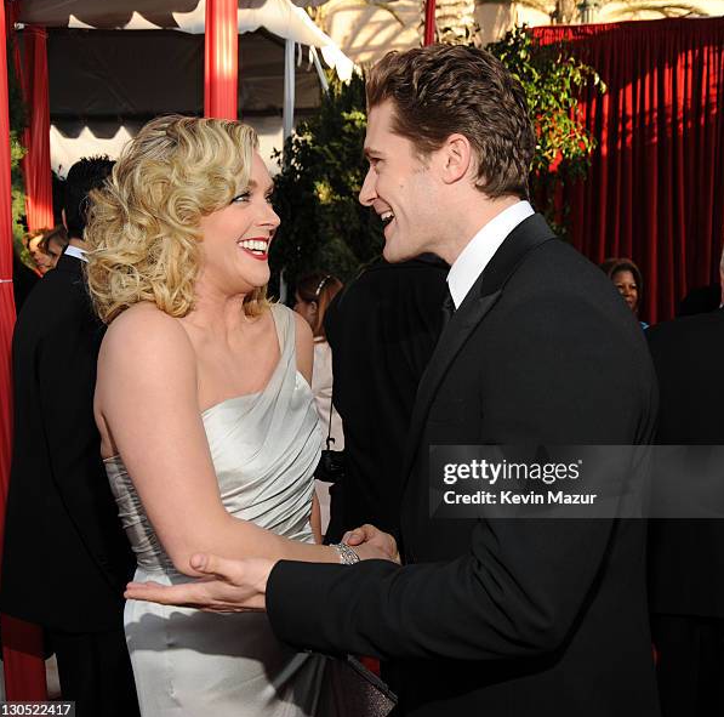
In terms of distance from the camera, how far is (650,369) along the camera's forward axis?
1153 mm

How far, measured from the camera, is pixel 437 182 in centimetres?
142

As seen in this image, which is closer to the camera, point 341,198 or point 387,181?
point 387,181

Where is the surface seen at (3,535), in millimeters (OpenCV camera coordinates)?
(-1007, 497, 2684)

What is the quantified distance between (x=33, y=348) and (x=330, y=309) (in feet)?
3.26

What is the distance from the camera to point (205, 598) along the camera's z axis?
123 centimetres

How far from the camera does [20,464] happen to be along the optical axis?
2.46 m

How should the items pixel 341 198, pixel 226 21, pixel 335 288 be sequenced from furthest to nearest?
pixel 341 198 → pixel 335 288 → pixel 226 21

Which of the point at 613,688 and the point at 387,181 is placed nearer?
the point at 613,688

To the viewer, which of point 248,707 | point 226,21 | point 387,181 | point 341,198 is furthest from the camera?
point 341,198

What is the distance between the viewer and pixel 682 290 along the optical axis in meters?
8.83

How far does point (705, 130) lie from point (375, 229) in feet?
14.2

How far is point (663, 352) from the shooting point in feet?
8.31

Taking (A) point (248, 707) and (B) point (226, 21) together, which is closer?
(A) point (248, 707)

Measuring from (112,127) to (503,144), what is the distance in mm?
7959

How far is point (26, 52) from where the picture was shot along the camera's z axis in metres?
7.75

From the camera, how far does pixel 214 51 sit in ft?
11.3

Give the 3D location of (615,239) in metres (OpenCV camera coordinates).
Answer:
(2.37, -1.11, 8.94)

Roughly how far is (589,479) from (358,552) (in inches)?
28.4

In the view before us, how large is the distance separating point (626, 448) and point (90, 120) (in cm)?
843

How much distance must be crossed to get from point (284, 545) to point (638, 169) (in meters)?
8.01

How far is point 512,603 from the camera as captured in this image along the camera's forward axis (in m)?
1.06

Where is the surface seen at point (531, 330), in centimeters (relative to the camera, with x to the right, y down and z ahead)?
(19, -3, 110)
